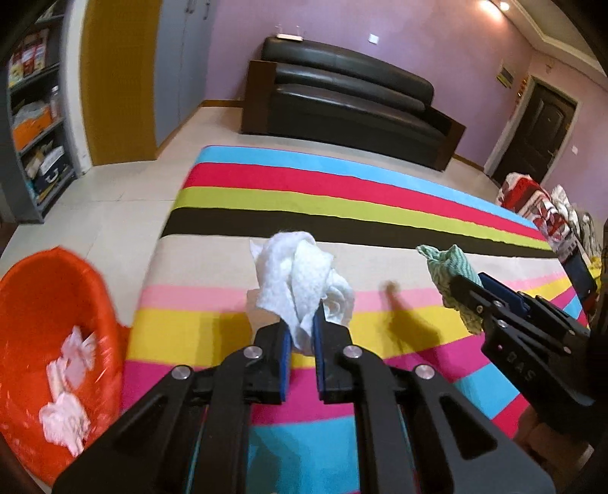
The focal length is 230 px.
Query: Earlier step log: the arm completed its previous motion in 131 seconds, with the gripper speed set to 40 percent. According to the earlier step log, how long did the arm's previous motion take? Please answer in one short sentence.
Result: The arm's previous motion took 131 seconds.
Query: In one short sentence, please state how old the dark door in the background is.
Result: The age of the door cannot be determined from the photo.
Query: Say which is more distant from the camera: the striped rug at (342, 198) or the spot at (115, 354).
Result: striped rug at (342, 198)
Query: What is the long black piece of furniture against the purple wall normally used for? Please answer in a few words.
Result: Sitting or lounging.
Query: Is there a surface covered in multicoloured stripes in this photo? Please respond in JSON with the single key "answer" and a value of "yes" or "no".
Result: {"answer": "yes"}
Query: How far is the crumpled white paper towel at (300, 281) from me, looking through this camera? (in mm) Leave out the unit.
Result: 101
